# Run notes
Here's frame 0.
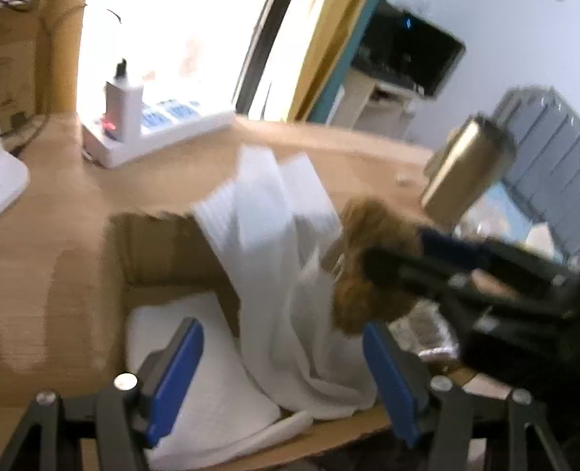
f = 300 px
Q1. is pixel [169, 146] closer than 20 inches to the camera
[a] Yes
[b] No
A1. a

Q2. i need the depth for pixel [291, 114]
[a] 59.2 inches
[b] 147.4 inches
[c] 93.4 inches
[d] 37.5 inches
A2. d

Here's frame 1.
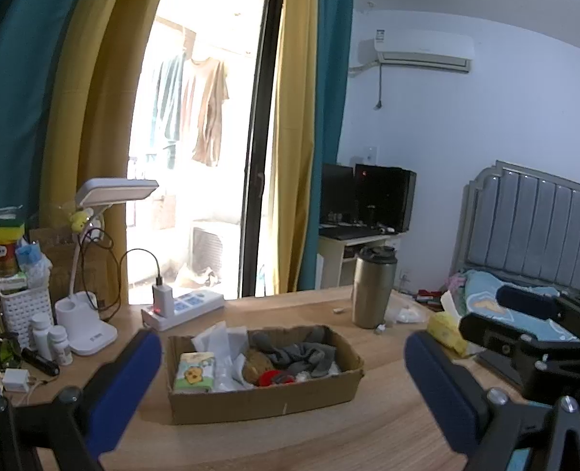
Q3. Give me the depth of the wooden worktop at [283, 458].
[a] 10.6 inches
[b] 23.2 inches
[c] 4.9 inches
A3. a

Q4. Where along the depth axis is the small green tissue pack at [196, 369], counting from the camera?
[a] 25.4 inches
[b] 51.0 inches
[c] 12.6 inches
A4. c

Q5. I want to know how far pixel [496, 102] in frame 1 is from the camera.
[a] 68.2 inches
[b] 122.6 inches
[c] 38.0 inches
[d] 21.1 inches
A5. a

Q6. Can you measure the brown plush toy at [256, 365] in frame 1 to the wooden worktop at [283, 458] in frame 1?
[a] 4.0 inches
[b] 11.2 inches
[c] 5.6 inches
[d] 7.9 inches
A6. c

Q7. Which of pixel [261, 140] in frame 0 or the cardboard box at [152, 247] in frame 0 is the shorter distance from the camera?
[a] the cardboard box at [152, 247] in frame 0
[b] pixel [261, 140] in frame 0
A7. a

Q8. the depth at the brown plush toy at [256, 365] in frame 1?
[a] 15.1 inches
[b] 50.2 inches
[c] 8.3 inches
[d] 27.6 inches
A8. a

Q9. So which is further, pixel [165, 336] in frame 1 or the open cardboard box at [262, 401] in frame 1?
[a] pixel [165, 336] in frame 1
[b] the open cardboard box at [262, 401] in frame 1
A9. a

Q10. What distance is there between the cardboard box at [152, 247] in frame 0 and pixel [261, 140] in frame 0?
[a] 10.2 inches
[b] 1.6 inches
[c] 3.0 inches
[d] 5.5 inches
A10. a

